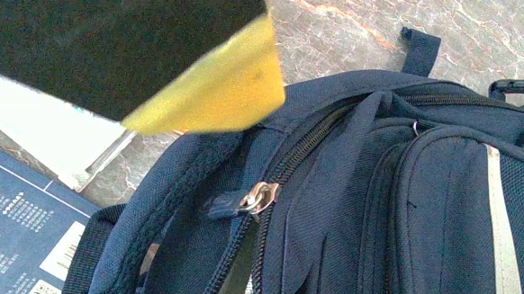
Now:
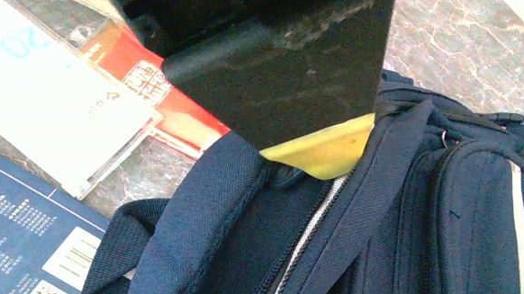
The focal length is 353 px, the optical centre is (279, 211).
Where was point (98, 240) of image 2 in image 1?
hidden
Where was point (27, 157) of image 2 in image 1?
[21, 147]
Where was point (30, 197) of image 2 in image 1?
[24, 190]
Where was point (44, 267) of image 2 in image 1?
[42, 266]
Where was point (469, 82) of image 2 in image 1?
[501, 54]
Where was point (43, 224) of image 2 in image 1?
[39, 219]
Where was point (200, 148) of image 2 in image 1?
hidden
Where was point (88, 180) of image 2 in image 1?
[87, 170]
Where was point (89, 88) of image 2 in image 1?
hidden
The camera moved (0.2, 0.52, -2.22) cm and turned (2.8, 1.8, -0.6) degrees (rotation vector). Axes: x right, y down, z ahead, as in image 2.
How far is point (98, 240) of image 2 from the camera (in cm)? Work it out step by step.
In image 1: hidden, so can't triangulate
Depth by eye ≈ 23.9 cm
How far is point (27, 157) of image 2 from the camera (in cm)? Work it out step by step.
In image 1: (21, 147)
Lens distortion: small
Corrected for the turn = (21, 147) rotated by (-2.8, -1.8, 0.6) degrees = (6, 161)
Shift in x = 6 - 27 = -21 px
Pixels from centre = 6 - 279 = -273 px
Depth = (focal length * move right - pixels from centre * move ahead) / shift = (353 * 0.2 - (-273) * (-2.22)) / (-21) = (70.6 - 606.06) / (-21) = -535.46 / (-21) = 25.5 cm
